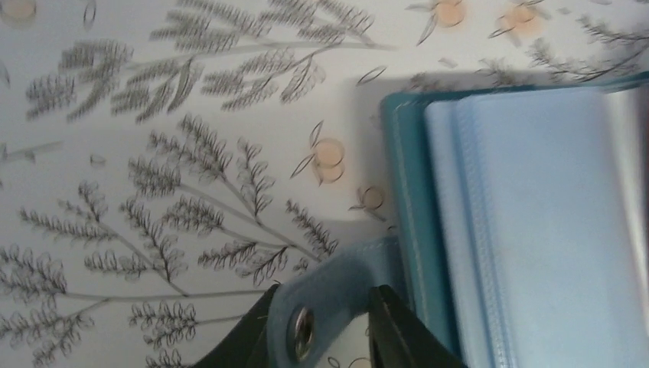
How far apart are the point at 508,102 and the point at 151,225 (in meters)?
0.109

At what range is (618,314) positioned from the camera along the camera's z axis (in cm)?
9.7

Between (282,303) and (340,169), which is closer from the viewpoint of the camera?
(282,303)

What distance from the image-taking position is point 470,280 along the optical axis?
9.1 cm

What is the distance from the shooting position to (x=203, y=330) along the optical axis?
98 mm

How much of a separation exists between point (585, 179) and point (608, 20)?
0.073 meters

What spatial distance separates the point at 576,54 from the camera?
0.402ft

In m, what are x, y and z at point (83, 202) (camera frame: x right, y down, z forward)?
(-0.070, 0.006, 0.095)

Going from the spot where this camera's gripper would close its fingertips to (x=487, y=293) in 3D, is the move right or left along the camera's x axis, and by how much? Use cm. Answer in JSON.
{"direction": "right", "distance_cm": 4.3}

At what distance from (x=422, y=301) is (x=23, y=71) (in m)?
0.130

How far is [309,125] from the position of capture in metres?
0.106

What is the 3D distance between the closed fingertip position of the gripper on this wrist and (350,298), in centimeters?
0.5

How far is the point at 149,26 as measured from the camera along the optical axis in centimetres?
10.0

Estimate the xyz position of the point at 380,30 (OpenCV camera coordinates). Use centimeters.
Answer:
(1.8, -5.1, 11.1)

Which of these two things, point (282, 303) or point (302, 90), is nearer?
point (282, 303)

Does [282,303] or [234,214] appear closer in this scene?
[282,303]

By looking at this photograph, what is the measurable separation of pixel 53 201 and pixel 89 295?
0.095 ft

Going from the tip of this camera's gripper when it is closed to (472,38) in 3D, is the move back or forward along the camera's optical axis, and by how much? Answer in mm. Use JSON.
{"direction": "forward", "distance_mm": 21}

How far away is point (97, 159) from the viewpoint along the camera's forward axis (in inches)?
3.77

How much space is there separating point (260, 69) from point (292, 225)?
50 mm

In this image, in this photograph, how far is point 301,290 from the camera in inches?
3.51

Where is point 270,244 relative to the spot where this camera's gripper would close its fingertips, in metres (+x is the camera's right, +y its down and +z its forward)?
(-0.019, -0.016, 0.007)

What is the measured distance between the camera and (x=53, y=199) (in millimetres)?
93

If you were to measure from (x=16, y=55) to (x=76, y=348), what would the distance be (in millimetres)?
85

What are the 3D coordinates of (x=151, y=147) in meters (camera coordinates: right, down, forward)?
(-0.052, -0.011, 0.098)
